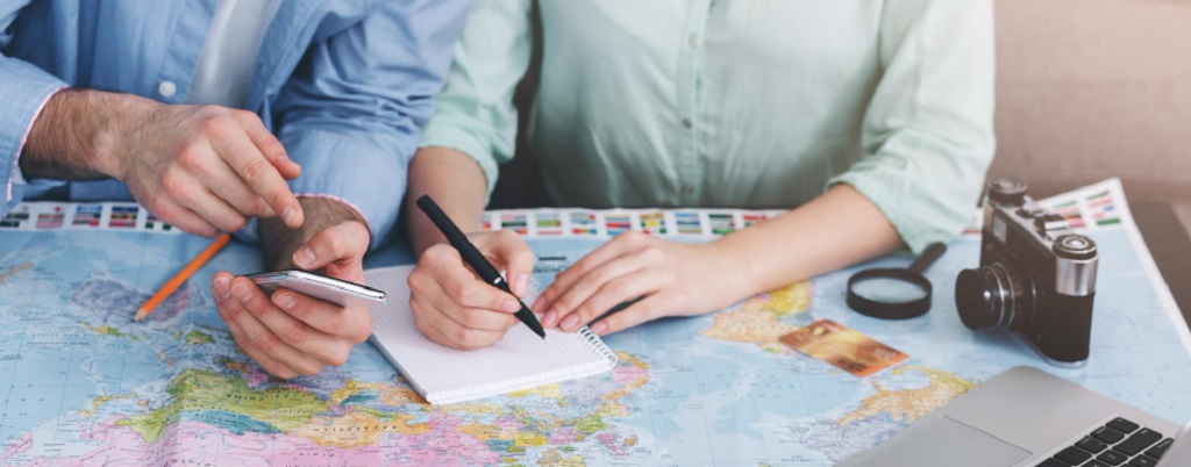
direct distance the black pen at [476, 258]–the white smartphone at [318, 287]: 0.15 m
camera depth of the spiral notebook at [479, 364]: 1.26 m
the black pen at [476, 258] depth: 1.30 m
camera-nearest of the magnifying glass at [894, 289] and the white smartphone at [318, 287]: the white smartphone
the credit card at [843, 347] range from camera: 1.30 m
